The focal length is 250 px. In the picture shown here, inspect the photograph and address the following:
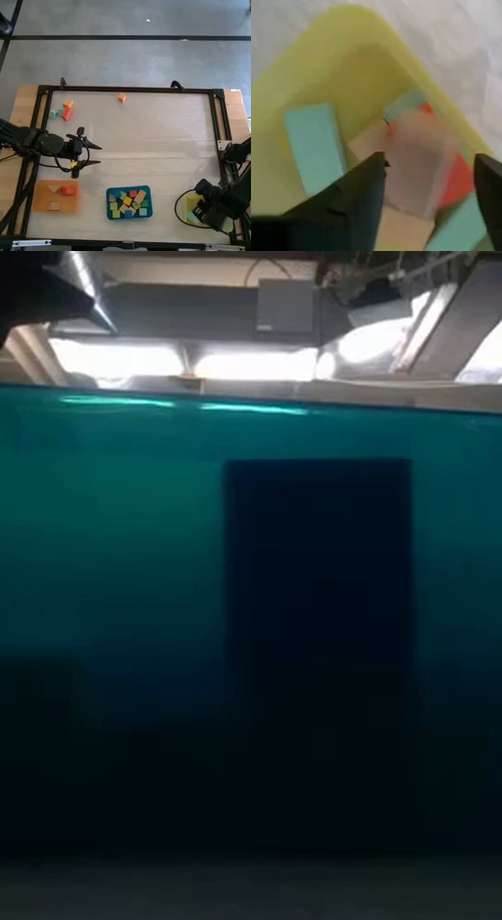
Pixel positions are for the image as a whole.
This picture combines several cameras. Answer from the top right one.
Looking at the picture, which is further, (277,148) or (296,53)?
(277,148)

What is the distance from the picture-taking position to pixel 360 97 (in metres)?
0.181

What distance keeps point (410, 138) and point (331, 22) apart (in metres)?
0.092

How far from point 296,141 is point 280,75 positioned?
0.162 ft

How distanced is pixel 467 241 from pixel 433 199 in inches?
1.89

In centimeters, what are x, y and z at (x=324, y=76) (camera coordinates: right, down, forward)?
(-3.6, -3.4, 18.0)

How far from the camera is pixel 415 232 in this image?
186mm

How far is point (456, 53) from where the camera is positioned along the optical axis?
16.4cm

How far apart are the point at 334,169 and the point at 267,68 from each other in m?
0.084

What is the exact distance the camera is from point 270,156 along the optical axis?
20.2 centimetres

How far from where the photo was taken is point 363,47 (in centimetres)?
17.1

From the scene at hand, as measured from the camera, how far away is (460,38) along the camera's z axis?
0.161m

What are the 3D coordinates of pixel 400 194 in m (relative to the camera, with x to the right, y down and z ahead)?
(0.017, 0.046, 0.170)

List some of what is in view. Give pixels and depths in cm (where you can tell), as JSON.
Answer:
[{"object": "blurred pale block", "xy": [420, 163]}, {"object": "yellow tray", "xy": [253, 174], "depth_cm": 20.9}]

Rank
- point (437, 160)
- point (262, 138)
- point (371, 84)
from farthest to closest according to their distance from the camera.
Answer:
point (262, 138) → point (371, 84) → point (437, 160)

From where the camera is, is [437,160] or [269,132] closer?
[437,160]

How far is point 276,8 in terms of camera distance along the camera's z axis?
0.563 ft

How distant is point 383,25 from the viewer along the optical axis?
165 mm
